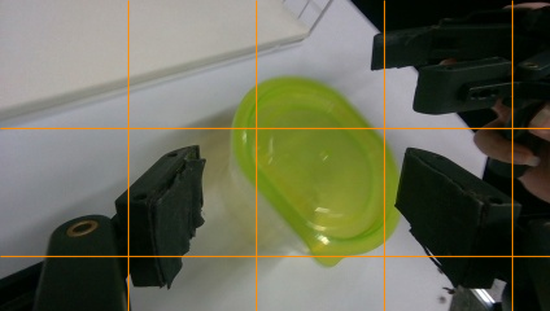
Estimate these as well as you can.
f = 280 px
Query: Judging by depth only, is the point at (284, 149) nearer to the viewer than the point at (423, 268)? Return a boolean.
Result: true
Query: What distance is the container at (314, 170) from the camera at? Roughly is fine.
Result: 152 millimetres
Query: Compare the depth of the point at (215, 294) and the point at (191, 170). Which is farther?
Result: the point at (215, 294)
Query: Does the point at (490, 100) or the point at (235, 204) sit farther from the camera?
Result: the point at (235, 204)
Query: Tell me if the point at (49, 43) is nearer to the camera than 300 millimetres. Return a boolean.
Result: true
